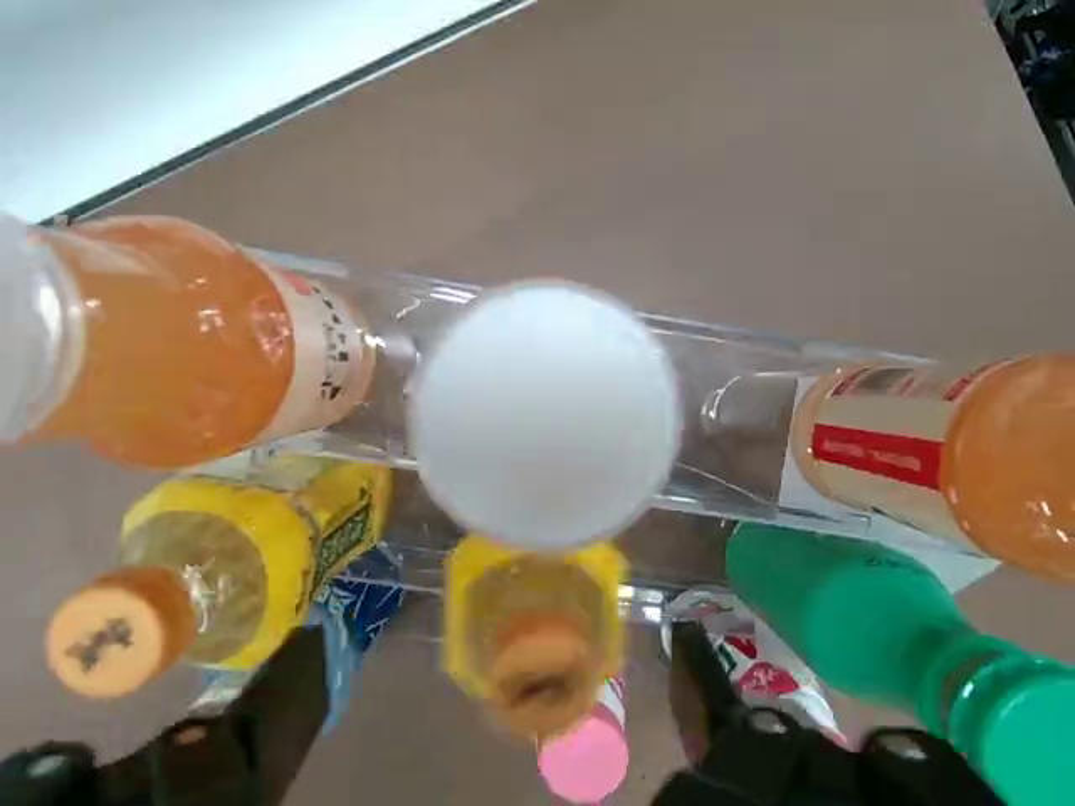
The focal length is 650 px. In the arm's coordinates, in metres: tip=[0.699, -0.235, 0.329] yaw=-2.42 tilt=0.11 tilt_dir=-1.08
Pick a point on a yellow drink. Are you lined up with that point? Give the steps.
Yellow drink: pixel (534, 630)
Where the gripper would land: (504, 633)
Error right in the picture ≈ 0.007 m
Error up in the picture ≈ 0.008 m
Picture right, in the arm's axes = (cos(yaw), sin(yaw)) = (cos(-2.42), sin(-2.42)) = (-0.751, -0.661)
Picture up, in the arm's axes = (-sin(yaw), cos(yaw)) = (0.661, -0.751)
Move = error right · picture right + error up · picture up = 0.007 · (-0.751, -0.661) + 0.008 · (0.661, -0.751) = (0.000, -0.011) m
Target = tip + move = (0.699, -0.235) + (0.000, -0.011) = (0.699, -0.246) m
Distance to move = √(0.000² + (-0.011)²) = 0.011 m
Lined up (within 0.02 m)? 0.011 < 0.02, so yes
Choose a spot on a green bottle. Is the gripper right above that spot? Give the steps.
Green bottle: pixel (874, 647)
Where the gripper would land: (504, 633)
Error right in the picture ≈ 0.137 m
Error up in the picture ≈ -0.039 m
Picture right, in the arm's axes = (cos(yaw), sin(yaw)) = (cos(-2.42), sin(-2.42)) = (-0.751, -0.661)
Picture up, in the arm's axes = (-sin(yaw), cos(yaw)) = (0.661, -0.751)
Move = error right · picture right + error up · picture up = 0.137 · (-0.751, -0.661) + (-0.039) · (0.661, -0.751) = (-0.129, -0.061) m
Target = tip + move = (0.699, -0.235) + (-0.129, -0.061) = (0.570, -0.296) m
Distance to move = √((-0.129)² + (-0.061)²) = 0.143 m
Lined up (within 0.02 m)? 0.143 ≥ 0.02, so no
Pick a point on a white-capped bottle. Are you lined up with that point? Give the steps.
White-capped bottle: pixel (546, 412)
Where the gripper would land: (504, 633)
Error right in the picture ≈ 0.009 m
Error up in the picture ≈ 0.054 m
Picture right, in the arm's axes = (cos(yaw), sin(yaw)) = (cos(-2.42), sin(-2.42)) = (-0.751, -0.661)
Picture up, in the arm's axes = (-sin(yaw), cos(yaw)) = (0.661, -0.751)
Move = error right · picture right + error up · picture up = 0.009 · (-0.751, -0.661) + 0.054 · (0.661, -0.751) = (0.029, -0.047) m
Target = tip + move = (0.699, -0.235) + (0.029, -0.047) = (0.728, -0.282) m
Distance to move = √(0.029² + (-0.047)²) = 0.055 m
Lined up (within 0.02 m)? 0.055 ≥ 0.02, so no
